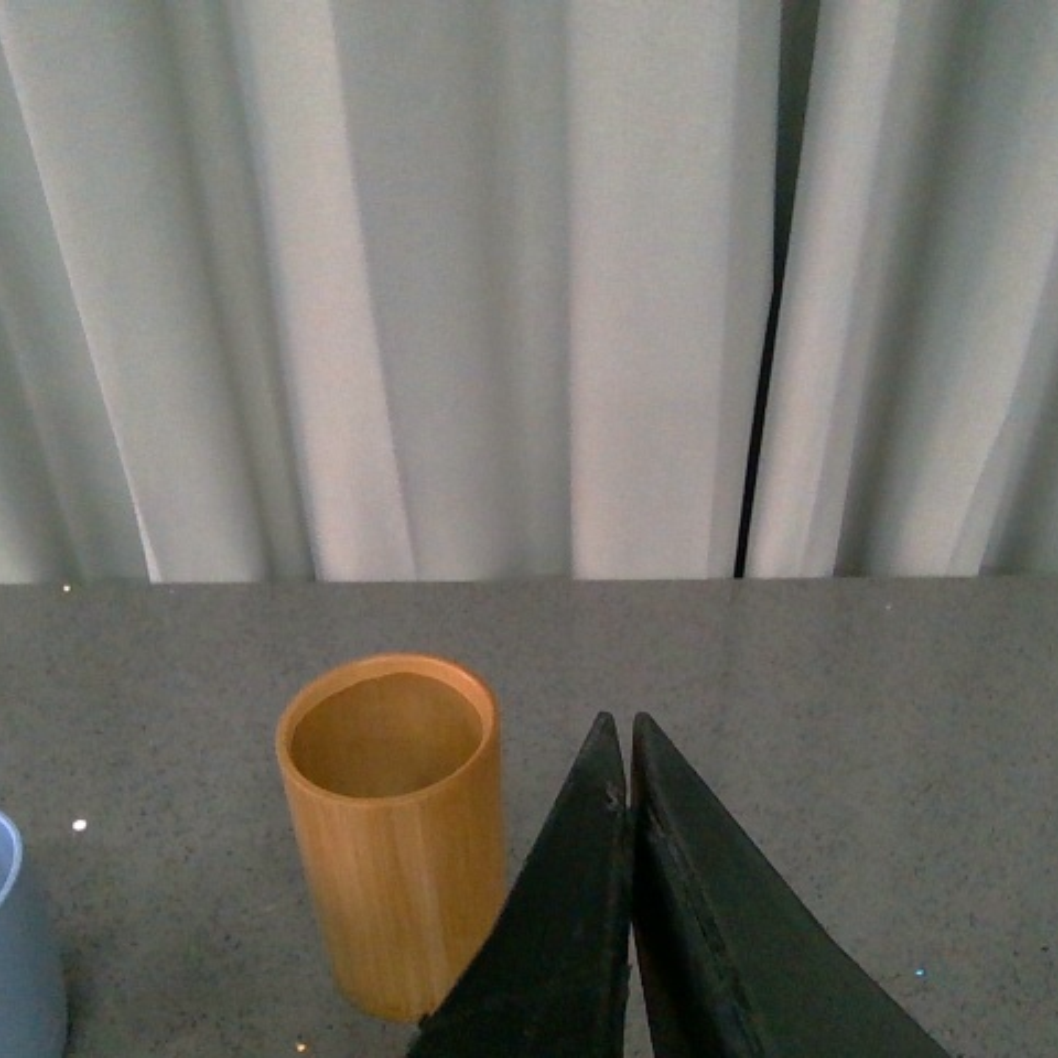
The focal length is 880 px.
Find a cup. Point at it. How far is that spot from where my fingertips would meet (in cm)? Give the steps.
Where the fingertips would meet: pixel (597, 737), depth ≈ 10.0 cm
Cup: pixel (386, 743), depth ≈ 36.4 cm
Ahead = object depth - fingertip depth = 36.4 - 10.0 = 26.4 cm
Right of the fingertips ≈ -6.7 cm
Down from the fingertips ≈ 6.2 cm
Distance = √(ahead² + right² + down²) = √(26.4² + (-6.7)² + 6.2²) = 27.9 cm
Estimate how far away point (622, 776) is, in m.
0.088
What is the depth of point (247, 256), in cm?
56.9
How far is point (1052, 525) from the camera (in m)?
0.669
